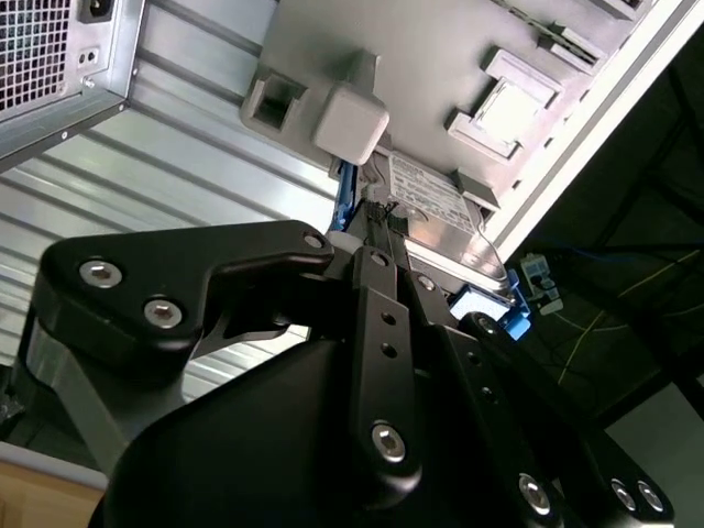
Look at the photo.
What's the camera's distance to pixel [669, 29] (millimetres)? 290 mm
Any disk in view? yes
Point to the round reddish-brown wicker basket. no round reddish-brown wicker basket in this image
